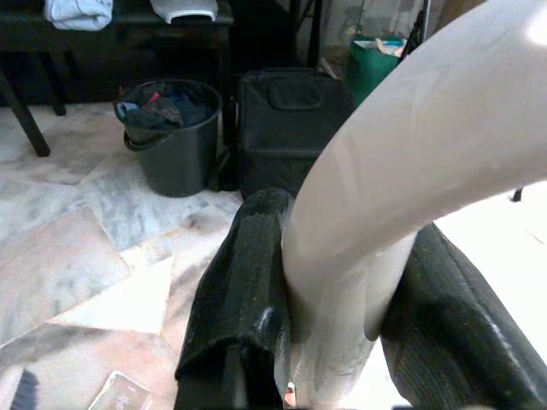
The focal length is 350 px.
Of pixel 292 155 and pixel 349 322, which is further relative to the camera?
pixel 292 155

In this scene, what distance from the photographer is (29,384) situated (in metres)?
0.66

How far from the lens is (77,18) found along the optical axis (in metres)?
0.80

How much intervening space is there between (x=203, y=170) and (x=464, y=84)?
36.89 inches

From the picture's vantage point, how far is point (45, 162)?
3.532 feet

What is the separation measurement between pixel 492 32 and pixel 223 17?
95.2 centimetres

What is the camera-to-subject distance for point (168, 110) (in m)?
0.87

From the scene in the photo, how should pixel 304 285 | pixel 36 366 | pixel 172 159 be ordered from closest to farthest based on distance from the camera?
pixel 304 285 → pixel 36 366 → pixel 172 159

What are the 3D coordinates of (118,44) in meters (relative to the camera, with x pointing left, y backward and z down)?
(0.402, -0.884, -0.395)

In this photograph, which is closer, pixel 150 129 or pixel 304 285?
pixel 304 285

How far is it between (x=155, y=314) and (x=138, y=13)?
73.9cm

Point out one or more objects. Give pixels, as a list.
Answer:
- dustpan handle [385,196]

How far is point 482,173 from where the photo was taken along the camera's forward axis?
0.210 feet

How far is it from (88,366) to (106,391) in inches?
2.69

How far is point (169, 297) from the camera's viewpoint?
0.81 meters

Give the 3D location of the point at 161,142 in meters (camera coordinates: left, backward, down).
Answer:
(0.280, -0.848, -0.139)

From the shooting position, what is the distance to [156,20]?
86.3 cm

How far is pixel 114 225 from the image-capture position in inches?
36.74
